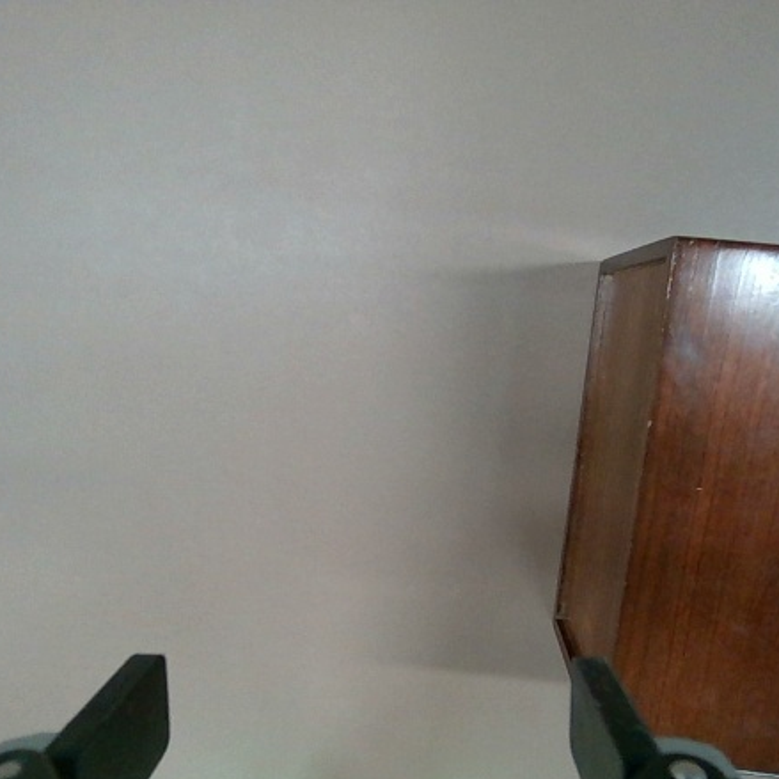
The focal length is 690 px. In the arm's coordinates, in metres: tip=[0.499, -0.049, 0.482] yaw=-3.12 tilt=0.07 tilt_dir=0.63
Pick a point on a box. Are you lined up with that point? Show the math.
Box: at (778, 515)
Going straight down, the gripper lands at: (433, 431)
Error right in the picture ~ 0.221 m
Error up in the picture ~ -0.028 m
Picture right, in the arm's axes = (cos(yaw), sin(yaw)) = (cos(-3.12), sin(-3.12)) = (-1.000, -0.022)
Picture up, in the arm's axes = (-sin(yaw), cos(yaw)) = (0.022, -1.000)
Move = error right * picture right + error up * picture up = 0.221 * (-1.000, -0.022) + (-0.028) * (0.022, -1.000) = (-0.222, 0.023) m
Target = tip + move = (0.499, -0.049) + (-0.222, 0.023) = (0.277, -0.026) m
Distance to move = sqrt((-0.222)**2 + 0.023**2) = 0.223 m
Lined up (within 0.02 m)? 0.223 >= 0.02, so no
